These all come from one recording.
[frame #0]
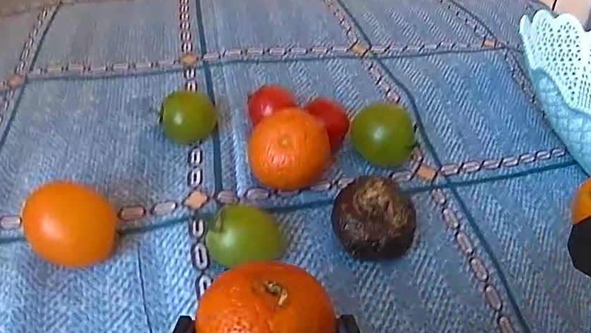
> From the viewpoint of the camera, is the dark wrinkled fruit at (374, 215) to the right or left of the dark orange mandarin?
right
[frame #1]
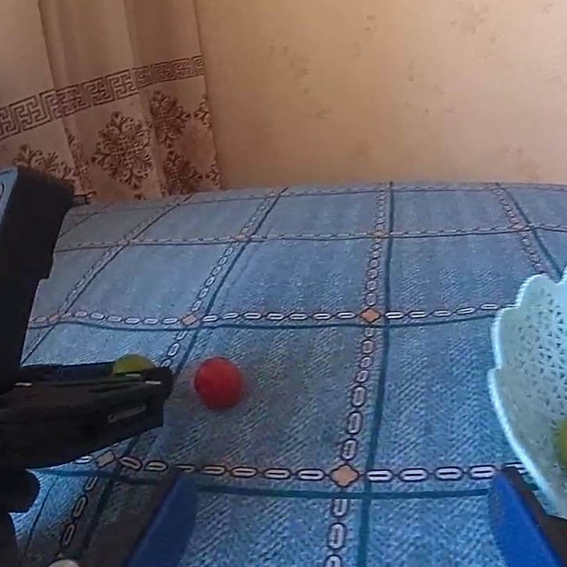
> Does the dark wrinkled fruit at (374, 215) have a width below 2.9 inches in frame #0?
yes
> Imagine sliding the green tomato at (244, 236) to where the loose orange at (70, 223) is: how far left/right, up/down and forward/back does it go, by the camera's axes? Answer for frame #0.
left by 2.8 inches; up by 0.2 inches; back by 0.3 inches
